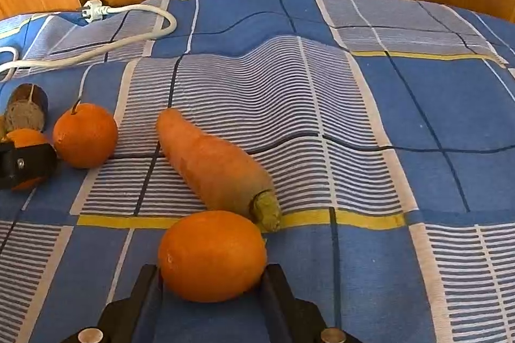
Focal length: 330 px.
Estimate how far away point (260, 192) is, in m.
0.130
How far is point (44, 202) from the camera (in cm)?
17.6
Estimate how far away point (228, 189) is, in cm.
13.3
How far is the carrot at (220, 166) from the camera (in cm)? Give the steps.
Physical size ≈ 2.9 cm
Edges: (201, 201), (234, 143)
Apparent size = √((234 - 201)² + (201 - 143)²) = 67 px
Distance from the camera = focal length · physical size / apparent size = 330 · 2.9 / 67 = 14.3 cm
